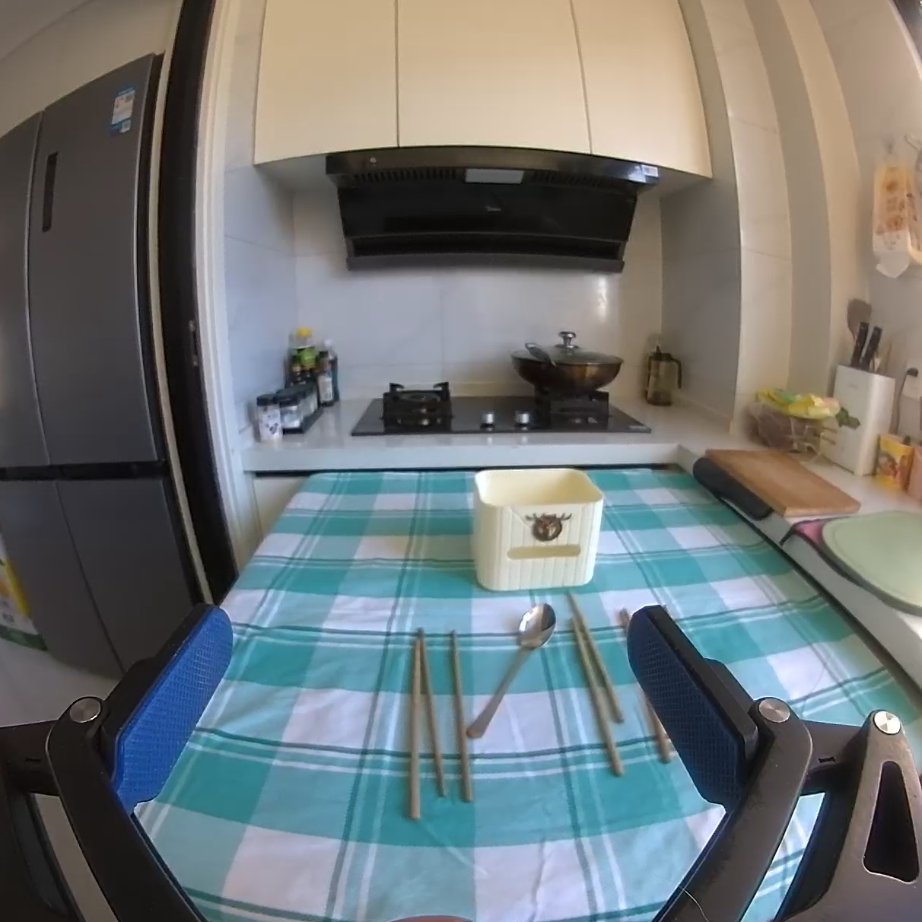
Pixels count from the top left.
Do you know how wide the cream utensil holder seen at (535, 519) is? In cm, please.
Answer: roughly 16.4 cm
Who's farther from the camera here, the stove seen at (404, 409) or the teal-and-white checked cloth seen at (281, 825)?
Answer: the stove
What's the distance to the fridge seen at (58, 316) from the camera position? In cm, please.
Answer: roughly 85.9 cm
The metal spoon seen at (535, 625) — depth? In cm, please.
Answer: roughly 50.8 cm
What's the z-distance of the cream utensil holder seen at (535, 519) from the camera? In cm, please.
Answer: roughly 56.6 cm
